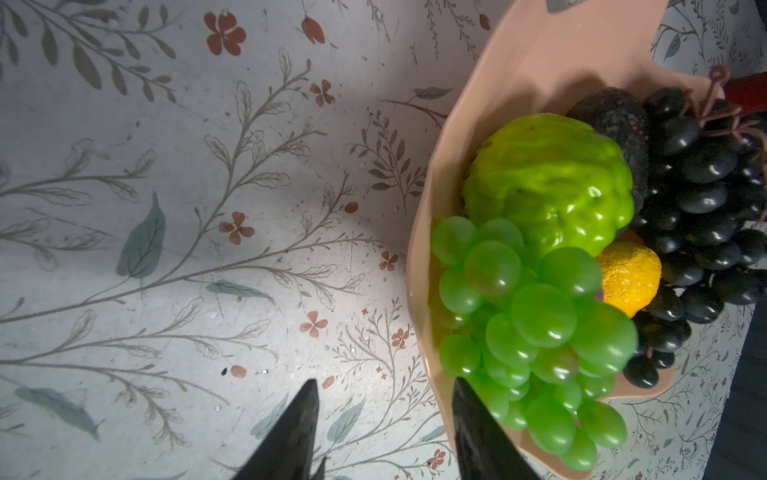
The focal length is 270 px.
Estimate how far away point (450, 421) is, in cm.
10.6
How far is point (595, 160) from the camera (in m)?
0.11
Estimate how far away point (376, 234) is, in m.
0.16
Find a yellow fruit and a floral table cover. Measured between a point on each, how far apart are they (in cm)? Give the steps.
Yellow fruit: at (629, 262), depth ≈ 16.7 cm
Floral table cover: at (217, 137), depth ≈ 12.1 cm
Gap in the image plane ≈ 23.5 cm
Depth gap = 16.7 - 12.1 = 4.6 cm
Total distance = sqrt(gap in the image plane^2 + depth gap^2) = sqrt(23.5^2 + 4.6^2) = 23.9 cm
